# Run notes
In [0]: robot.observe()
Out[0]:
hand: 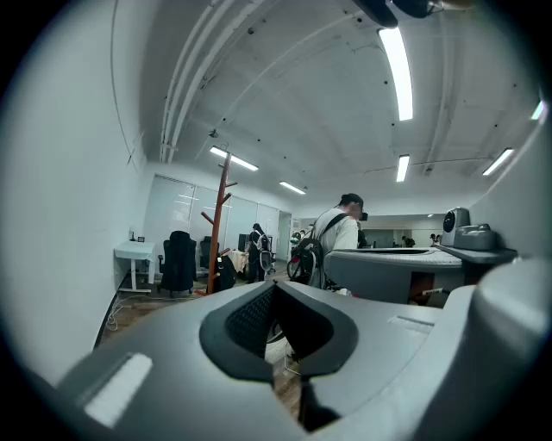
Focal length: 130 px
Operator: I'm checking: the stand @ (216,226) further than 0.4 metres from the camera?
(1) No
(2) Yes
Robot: 2
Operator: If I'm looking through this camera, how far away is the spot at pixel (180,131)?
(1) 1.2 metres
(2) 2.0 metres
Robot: 2
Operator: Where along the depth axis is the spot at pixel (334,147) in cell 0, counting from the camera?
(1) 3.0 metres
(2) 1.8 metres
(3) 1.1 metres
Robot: 1
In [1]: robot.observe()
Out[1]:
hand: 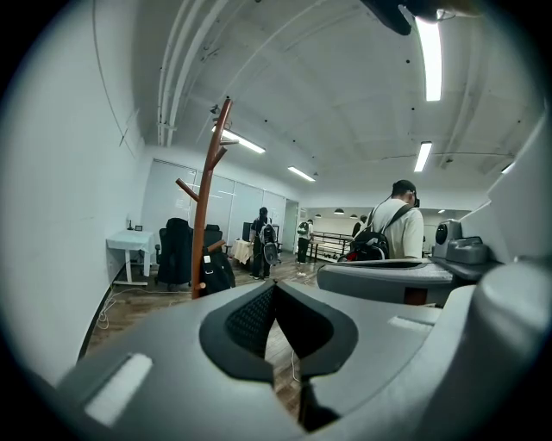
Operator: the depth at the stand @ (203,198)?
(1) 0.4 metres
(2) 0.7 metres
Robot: 1
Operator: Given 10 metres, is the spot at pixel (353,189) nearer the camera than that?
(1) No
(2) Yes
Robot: 2
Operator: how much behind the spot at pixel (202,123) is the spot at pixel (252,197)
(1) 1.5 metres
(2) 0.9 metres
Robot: 1
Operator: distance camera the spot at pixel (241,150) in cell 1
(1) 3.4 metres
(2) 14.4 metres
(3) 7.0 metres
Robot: 1
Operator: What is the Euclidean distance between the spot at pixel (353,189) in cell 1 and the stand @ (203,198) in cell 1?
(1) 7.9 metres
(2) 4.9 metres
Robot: 2
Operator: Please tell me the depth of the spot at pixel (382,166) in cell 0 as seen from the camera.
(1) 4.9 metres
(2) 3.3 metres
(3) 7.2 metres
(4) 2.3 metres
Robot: 2
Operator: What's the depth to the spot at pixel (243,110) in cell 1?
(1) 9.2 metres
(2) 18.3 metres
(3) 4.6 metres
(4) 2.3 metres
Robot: 4
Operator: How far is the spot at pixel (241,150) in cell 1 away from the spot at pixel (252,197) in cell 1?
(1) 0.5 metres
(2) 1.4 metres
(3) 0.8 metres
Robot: 2
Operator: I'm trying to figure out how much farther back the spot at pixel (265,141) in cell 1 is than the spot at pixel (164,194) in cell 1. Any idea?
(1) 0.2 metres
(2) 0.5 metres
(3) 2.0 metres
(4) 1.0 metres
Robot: 4
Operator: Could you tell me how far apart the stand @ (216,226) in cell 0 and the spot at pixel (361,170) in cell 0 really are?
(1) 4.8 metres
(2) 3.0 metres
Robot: 1
